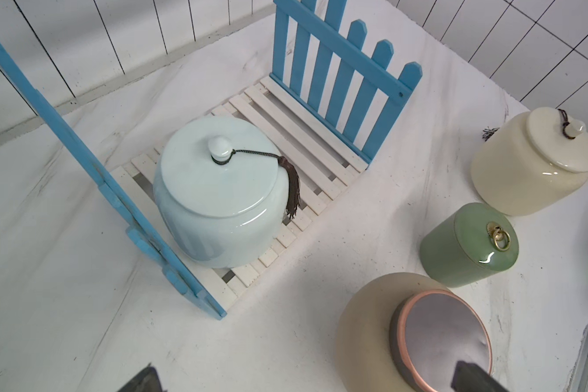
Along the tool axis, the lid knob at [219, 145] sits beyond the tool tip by 17 cm.
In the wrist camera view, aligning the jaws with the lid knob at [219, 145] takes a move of 7 cm left and 2 cm up.
